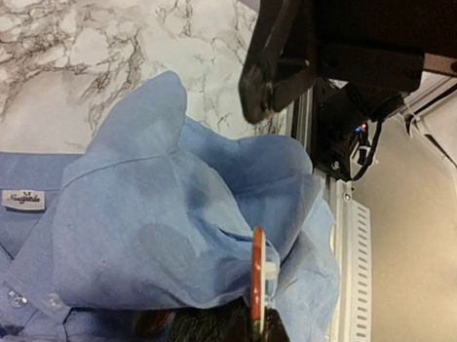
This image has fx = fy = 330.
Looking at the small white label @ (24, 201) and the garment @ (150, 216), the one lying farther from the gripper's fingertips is the small white label.
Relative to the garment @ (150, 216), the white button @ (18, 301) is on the left in the image.
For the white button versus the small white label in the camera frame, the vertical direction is down.
